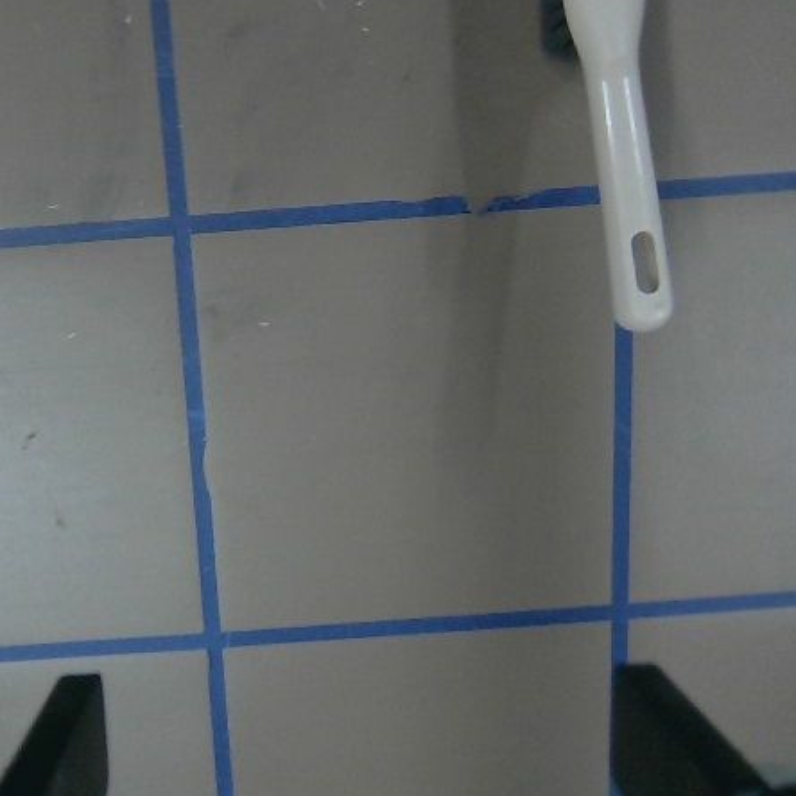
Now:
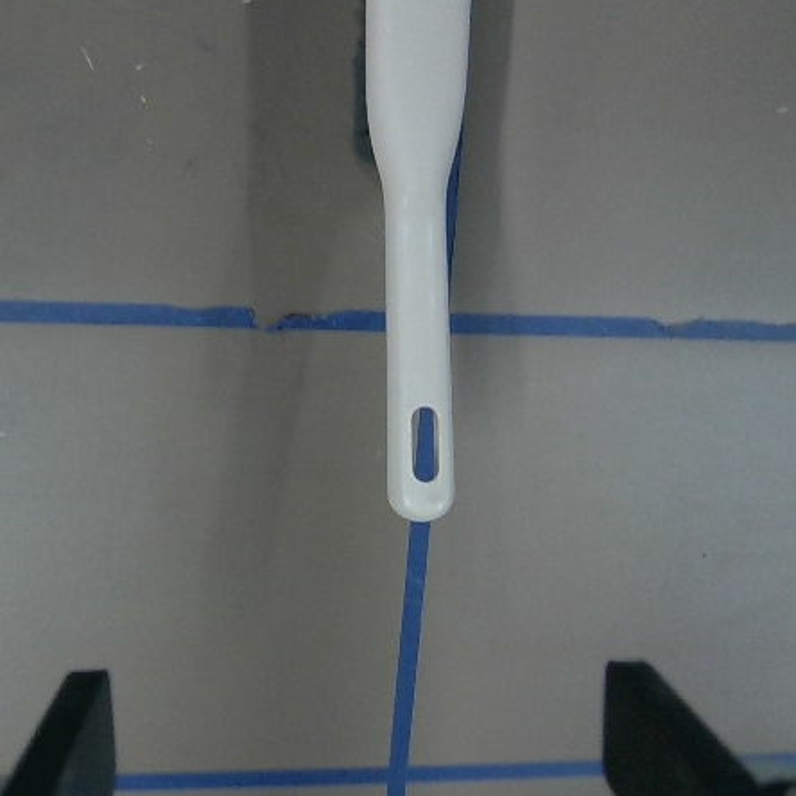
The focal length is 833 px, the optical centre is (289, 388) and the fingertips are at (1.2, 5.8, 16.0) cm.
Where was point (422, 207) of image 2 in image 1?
[619, 66]
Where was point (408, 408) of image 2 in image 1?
[628, 234]
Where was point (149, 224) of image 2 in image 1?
[375, 134]
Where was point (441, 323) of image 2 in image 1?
[647, 162]
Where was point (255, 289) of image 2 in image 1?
[466, 179]
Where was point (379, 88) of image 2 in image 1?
out of view
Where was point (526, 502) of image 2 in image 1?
[717, 344]
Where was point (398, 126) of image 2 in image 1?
[592, 0]
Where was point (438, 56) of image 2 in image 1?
out of view
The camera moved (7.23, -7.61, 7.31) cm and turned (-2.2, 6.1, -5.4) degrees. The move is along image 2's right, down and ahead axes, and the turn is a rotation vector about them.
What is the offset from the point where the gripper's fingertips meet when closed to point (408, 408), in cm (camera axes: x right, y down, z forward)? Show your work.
Match in image 1: (628, 234)
Lens distortion: small
Corrected for the turn = (628, 234) rotated by (2.2, -6.1, 5.4) degrees = (544, 235)
Parallax in y = 235 - 408 = -173 px
Pixels from centre = 235 - 388 = -153 px
Depth = (focal length * move down - pixels from centre * move ahead) / parallax = (833 * (-7.61) - (-153) * 7.31) / (-173) = (-6339.13 - (-1118.43)) / (-173) = -5220.7 / (-173) = 30.2 cm
Right of the camera = (x - centre x) * depth / focal length = (408 - 289) * 30.2 / 833 = 4.3 cm
Down from the camera = (y - centre y) * depth / focal length = (408 - 388) * 30.2 / 833 = 0.7 cm
Offset = (right, down, depth) - fingertips = (4.3, 0.7, 30.2) - (1.2, 5.8, 16.0) = (3.1, -5.1, 14.2) cm
Would the fingertips close on that exact spot? no
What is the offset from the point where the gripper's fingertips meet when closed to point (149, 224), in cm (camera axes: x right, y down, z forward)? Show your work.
Match in image 1: (375, 134)
Lens distortion: small
Corrected for the turn = (375, 134) rotated by (2.2, -6.1, 5.4) degrees = (312, 106)
Parallax in x = 312 - 149 = 163 px
Pixels from centre = 312 - 289 = 23 px
Depth = (focal length * move right - pixels from centre * move ahead) / parallax = (833 * 7.23 - 23 * 7.31) / 163 = (6022.59 - 168.13) / 163 = 5854.46 / 163 = 35.9 cm
Right of the camera = (x - centre x) * depth / focal length = (149 - 289) * 35.9 / 833 = -6.0 cm
Down from the camera = (y - centre y) * depth / focal length = (224 - 388) * 35.9 / 833 = -7.1 cm
Offset = (right, down, depth) - fingertips = (-6.0, -7.1, 35.9) - (1.2, 5.8, 16.0) = (-7.2, -12.9, 19.9) cm
Would the fingertips close on that exact spot? no
